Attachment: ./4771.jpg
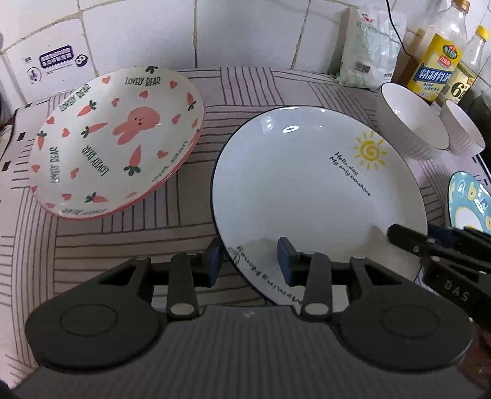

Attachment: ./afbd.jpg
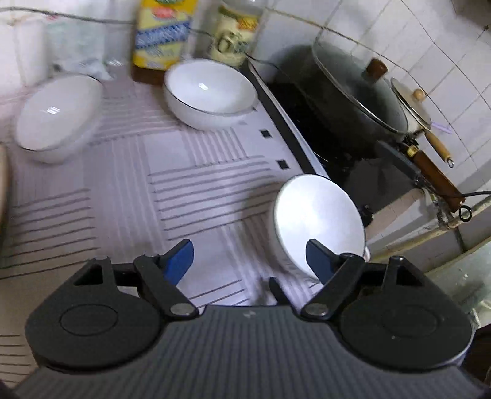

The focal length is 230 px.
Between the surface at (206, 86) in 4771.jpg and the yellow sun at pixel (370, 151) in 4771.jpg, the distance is 8 in.
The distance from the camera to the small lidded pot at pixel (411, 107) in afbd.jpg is 21 in.
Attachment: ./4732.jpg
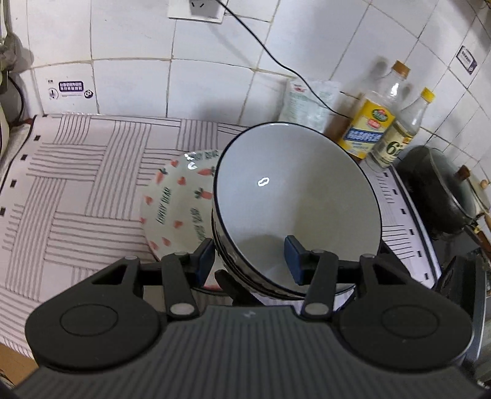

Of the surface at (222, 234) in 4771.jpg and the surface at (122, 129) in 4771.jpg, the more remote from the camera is the surface at (122, 129) in 4771.jpg.
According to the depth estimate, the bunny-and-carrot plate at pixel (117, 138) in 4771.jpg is 8 in from the camera.
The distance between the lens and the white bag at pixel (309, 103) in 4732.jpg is 16 in.
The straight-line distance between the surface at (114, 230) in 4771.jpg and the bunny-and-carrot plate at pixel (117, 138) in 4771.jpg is 4 in.
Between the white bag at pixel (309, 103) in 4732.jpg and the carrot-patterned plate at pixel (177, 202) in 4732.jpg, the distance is 11 in.
